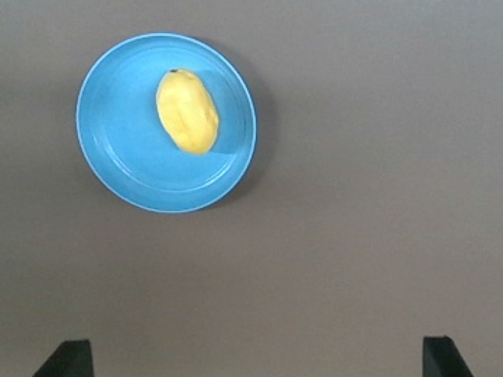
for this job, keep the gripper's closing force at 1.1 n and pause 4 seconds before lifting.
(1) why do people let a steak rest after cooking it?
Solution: resting helps the meat hold on to its juices when you cut it.
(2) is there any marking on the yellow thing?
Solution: a small dark spot at one end
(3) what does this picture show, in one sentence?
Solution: it's a view from above of a yellow oval item on a blue plate, with two dark gripper fingertips at the bottom of the frame.
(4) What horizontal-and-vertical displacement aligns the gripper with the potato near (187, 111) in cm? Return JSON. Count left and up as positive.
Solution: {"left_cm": 9.2, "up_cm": 4.6}
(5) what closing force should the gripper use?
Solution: the closing force should be 1.1 n.
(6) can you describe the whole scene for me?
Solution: a round blue plate sits on a plain grey-brown surface, with a single yellow, oval fruit-like item on it. the rest of the surface is empty, and two dark gripper tips poke in at the bottom edge.
